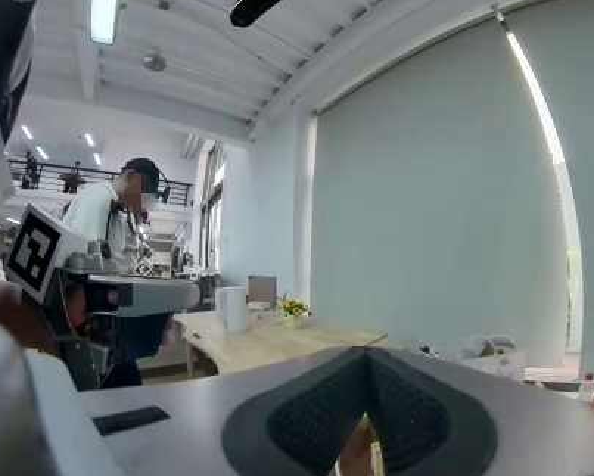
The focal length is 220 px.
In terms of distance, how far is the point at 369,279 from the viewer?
143.0 cm

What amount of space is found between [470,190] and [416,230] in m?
0.383

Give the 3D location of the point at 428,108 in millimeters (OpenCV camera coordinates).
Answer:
(762, -829, 1105)

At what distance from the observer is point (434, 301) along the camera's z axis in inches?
40.74

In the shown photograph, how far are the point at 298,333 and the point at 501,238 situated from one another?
45.02 inches

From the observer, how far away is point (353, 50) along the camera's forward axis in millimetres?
1437

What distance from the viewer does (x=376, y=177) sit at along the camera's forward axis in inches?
56.02

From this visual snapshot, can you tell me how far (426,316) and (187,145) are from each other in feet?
29.553

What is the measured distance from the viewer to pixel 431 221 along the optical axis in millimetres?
1077

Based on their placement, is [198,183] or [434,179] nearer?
[434,179]

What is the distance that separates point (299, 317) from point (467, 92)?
1646mm

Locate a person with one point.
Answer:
(114, 214)

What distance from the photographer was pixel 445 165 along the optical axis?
1009 millimetres

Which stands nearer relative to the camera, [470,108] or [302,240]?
[470,108]

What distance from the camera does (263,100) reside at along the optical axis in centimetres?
248.4

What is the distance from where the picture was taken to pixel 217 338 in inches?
44.58

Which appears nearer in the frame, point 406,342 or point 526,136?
point 526,136

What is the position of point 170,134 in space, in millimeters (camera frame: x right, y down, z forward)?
(-4875, -3715, 7918)
